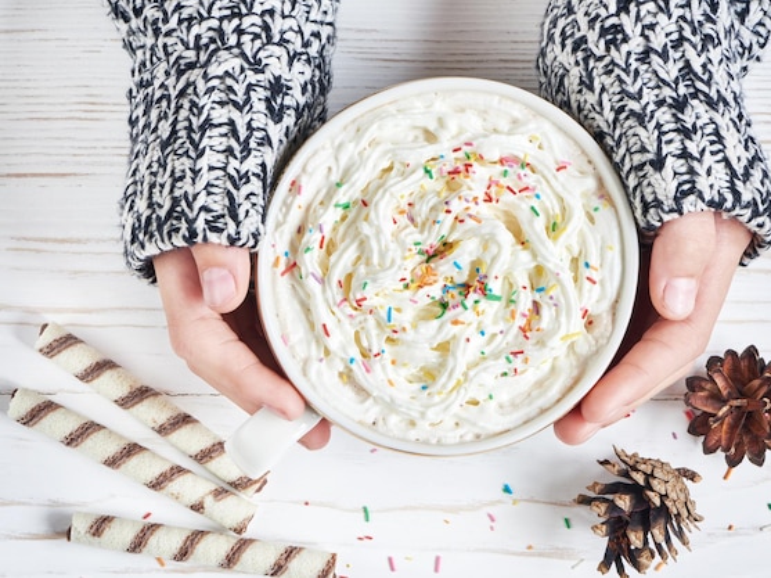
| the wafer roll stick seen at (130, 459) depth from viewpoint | 21.0 inches. |
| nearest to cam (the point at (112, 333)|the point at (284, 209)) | The point at (284, 209). |
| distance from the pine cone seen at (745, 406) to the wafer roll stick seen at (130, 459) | 9.8 inches. |
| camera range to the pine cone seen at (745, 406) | 20.6 inches. |
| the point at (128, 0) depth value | 19.1 inches. |
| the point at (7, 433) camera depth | 21.4 inches. |
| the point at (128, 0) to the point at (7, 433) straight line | 7.4 inches. |
